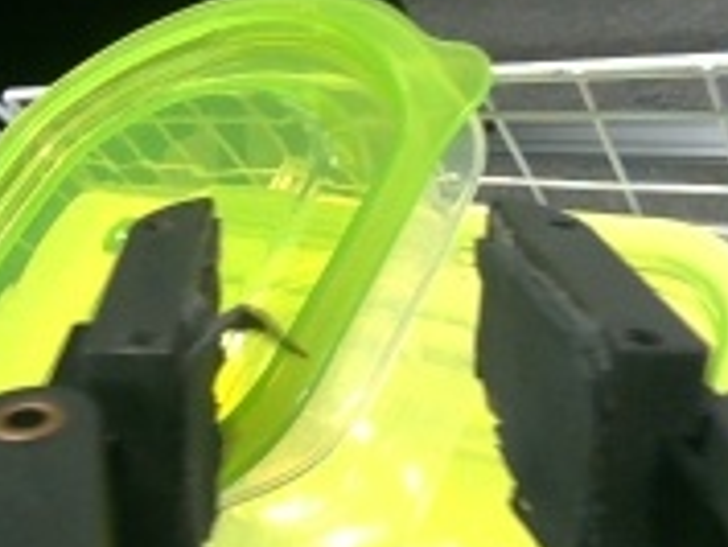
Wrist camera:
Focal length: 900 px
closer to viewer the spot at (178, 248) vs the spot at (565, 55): The spot at (178, 248).
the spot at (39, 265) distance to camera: 16.8 cm.
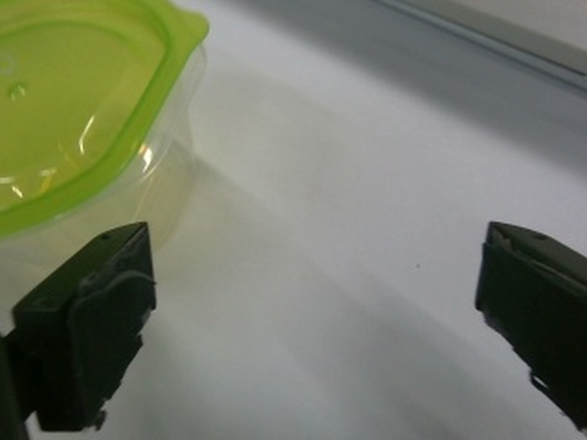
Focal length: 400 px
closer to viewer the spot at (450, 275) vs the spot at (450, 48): The spot at (450, 275).
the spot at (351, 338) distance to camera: 13.3 cm.
